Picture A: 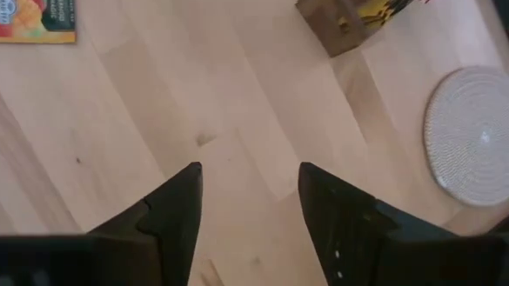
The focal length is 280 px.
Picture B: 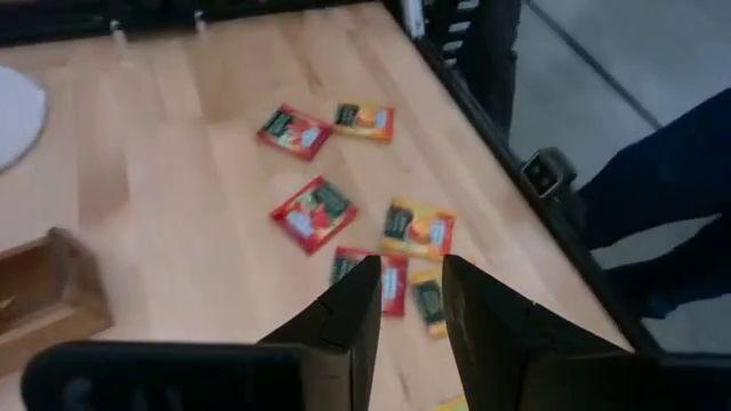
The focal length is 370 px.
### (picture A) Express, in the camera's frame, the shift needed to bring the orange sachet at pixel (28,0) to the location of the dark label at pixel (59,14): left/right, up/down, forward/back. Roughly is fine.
1 inch right, 0 inches down, 0 inches forward

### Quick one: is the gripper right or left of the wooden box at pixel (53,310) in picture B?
right

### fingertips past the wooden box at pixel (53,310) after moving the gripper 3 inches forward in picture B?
no

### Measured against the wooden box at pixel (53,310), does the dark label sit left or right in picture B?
right

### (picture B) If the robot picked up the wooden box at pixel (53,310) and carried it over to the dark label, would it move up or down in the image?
up

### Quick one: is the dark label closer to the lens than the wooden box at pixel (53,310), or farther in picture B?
farther

